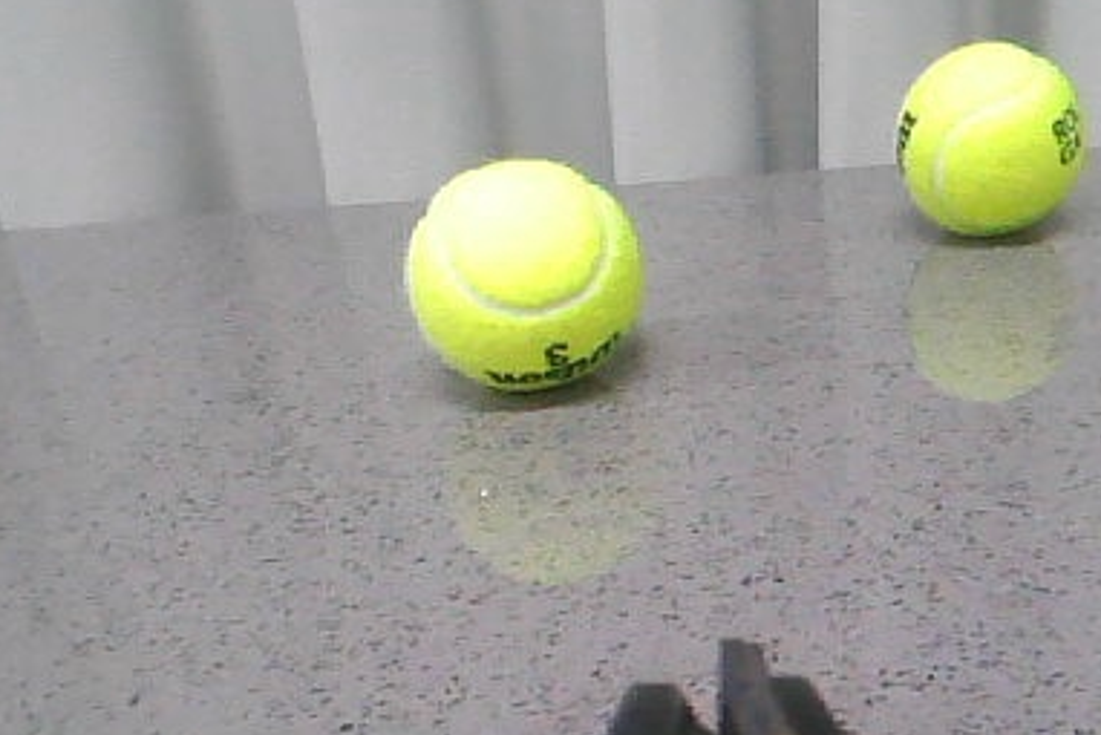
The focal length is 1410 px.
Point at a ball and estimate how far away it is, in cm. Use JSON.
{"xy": [526, 269], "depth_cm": 38.8}
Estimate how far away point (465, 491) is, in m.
0.362
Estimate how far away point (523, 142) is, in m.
0.658
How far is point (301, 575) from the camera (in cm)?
32.9
